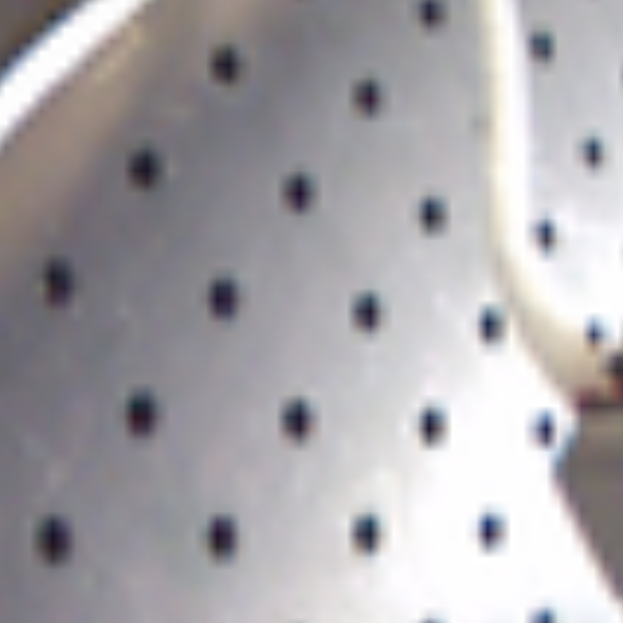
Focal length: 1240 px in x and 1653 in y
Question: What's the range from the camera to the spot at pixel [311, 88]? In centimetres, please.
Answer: 25.6

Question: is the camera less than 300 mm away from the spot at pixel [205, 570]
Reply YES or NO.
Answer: YES

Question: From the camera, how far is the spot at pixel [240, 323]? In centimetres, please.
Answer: 24.4

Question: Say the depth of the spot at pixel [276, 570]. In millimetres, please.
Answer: 246

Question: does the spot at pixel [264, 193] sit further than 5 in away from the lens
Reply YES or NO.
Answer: YES

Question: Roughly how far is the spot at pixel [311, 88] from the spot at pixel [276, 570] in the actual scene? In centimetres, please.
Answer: 7.5

